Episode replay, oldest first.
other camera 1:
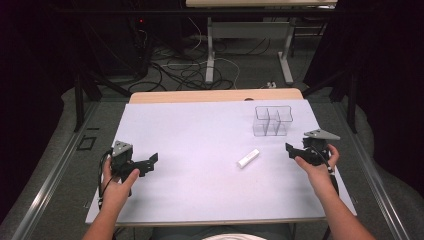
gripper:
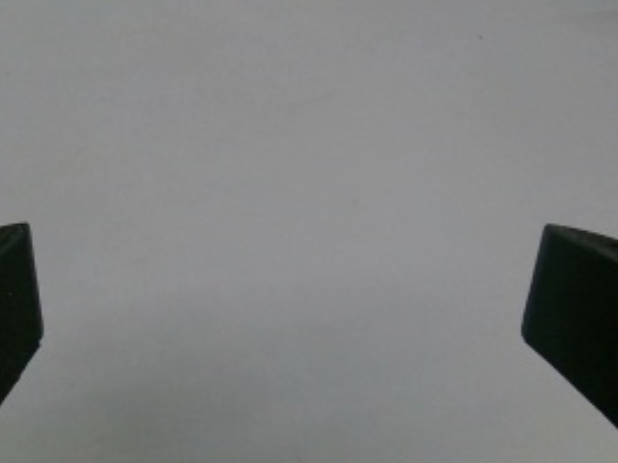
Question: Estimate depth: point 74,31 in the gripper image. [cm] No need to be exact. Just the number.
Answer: 28

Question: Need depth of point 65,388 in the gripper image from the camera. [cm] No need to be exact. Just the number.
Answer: 15

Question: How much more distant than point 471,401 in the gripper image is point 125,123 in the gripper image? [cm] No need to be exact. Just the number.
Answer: 5

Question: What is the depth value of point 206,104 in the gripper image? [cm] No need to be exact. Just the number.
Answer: 26

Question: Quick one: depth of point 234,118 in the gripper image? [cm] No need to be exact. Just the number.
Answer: 26

